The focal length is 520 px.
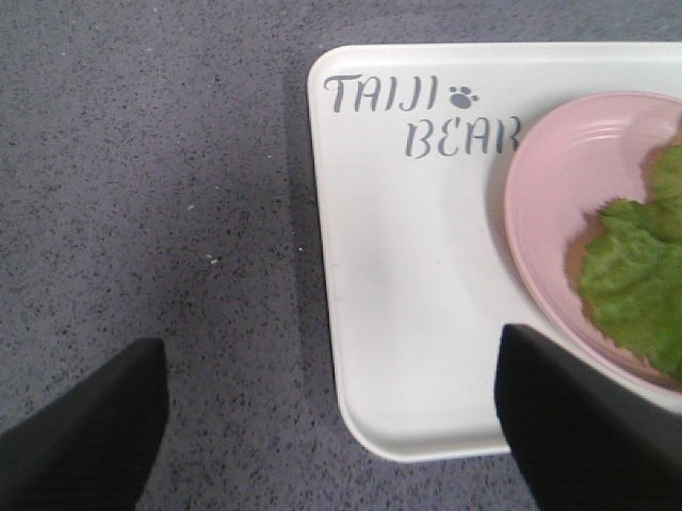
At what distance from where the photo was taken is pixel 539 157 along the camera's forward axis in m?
0.333

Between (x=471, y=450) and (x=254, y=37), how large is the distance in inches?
11.75

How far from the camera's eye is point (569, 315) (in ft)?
0.990

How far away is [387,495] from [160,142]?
0.242m

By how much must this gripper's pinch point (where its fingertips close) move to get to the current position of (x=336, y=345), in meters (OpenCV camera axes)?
(0.003, 0.031, 0.159)

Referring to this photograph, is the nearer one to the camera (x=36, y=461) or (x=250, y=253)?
(x=36, y=461)

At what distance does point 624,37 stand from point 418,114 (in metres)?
0.189

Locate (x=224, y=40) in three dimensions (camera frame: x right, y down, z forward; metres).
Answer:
(-0.074, -0.134, 0.374)

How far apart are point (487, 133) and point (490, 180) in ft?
0.119

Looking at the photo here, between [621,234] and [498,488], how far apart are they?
0.154m

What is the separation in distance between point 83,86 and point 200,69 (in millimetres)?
75

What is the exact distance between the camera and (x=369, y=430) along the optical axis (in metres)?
0.269

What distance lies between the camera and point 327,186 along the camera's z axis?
1.073 ft

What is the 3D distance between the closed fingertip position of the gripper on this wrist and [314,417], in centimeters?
16.8

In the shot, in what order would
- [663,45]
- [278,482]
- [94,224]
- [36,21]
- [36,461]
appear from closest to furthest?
[36,461]
[278,482]
[94,224]
[36,21]
[663,45]

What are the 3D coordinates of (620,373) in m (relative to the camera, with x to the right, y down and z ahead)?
(0.150, 0.074, 0.275)

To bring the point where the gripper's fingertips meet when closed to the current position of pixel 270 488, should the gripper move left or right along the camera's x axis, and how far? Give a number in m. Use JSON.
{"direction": "left", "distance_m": 0.029}

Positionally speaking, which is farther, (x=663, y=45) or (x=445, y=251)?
(x=663, y=45)

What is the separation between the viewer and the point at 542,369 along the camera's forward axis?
0.098 metres

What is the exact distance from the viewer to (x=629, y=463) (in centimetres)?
7.3

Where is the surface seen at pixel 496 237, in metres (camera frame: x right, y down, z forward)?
(0.102, 0.005, 0.325)

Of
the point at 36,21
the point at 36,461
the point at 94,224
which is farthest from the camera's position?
the point at 36,21

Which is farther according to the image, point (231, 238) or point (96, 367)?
point (231, 238)

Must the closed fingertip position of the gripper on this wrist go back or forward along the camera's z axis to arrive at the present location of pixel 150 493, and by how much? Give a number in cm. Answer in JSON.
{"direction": "back", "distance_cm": 2.2}

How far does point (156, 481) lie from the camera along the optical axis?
3.96 inches

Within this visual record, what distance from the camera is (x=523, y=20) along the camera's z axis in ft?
1.338

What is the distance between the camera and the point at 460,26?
40.0 centimetres
